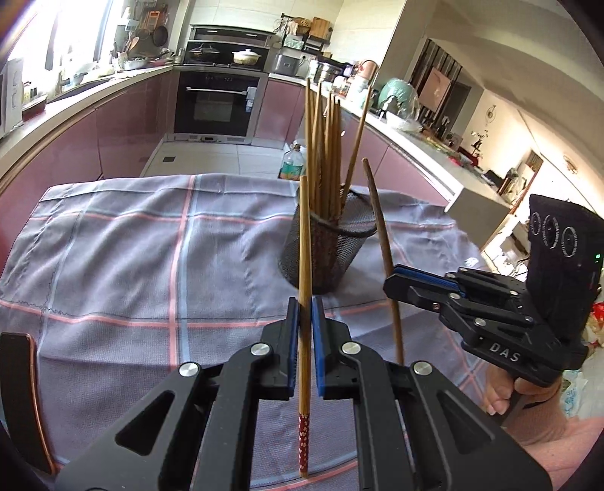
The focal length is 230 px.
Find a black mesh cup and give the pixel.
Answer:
(328, 246)

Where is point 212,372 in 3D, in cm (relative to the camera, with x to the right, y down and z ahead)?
(-3.3, 4.6, 7.0)

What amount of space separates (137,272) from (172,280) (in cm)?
4.3

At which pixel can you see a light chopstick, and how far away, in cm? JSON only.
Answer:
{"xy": [304, 264], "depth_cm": 12.7}

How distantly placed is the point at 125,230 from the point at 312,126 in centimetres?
25.5

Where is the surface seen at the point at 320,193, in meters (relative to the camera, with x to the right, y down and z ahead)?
(0.018, -0.054, 0.244)

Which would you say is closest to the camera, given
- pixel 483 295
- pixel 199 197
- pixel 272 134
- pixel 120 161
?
pixel 483 295

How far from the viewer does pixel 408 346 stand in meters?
0.24

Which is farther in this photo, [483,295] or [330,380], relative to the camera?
[483,295]

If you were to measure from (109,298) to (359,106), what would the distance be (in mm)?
1533

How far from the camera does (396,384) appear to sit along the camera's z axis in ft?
0.21

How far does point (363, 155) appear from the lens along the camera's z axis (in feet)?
3.64

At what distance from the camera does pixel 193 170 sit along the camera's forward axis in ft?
5.32

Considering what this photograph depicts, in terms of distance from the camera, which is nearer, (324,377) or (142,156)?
(324,377)

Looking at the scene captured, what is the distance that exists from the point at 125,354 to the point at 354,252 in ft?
0.79

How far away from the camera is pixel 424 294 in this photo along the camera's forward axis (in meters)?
0.13

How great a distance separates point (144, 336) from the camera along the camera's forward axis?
161mm

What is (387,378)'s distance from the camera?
0.202ft

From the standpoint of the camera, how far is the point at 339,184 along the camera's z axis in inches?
9.93

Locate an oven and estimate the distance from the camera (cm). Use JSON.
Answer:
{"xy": [215, 102], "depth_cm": 175.0}
